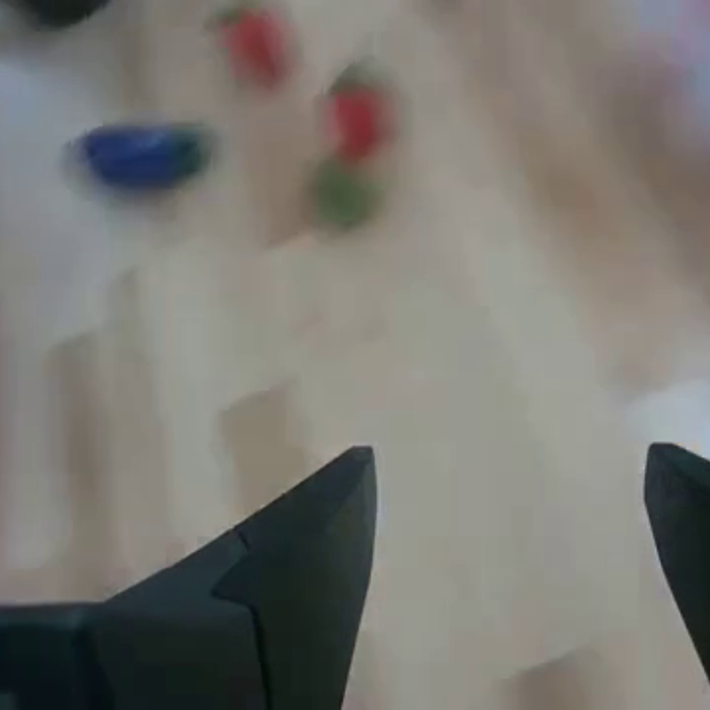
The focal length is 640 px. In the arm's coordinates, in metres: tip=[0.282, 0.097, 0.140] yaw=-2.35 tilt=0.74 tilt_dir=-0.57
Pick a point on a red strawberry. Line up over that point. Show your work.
Red strawberry: at (359, 115)
Going straight down, the gripper lands at: (555, 545)
Gap right in the image ≈ -0.084 m
Gap up in the image ≈ 0.208 m
Image right, in the arm's axes = (cos(yaw), sin(yaw)) = (cos(-2.35), sin(-2.35)) = (-0.703, -0.711)
Image up, in the arm's axes = (-sin(yaw), cos(yaw)) = (0.711, -0.703)
Move = gap right × image right + gap up × image up = -0.084 × (-0.703, -0.711) + 0.208 × (0.711, -0.703) = (0.207, -0.086) m
New position = tip + move = (0.282, 0.097) + (0.207, -0.086) = (0.489, 0.011) m
Length of the move = √(0.207² + (-0.086)²) = 0.224 m
Lined up to begin with (within 0.02 m)? 0.224 ≥ 0.02, so no
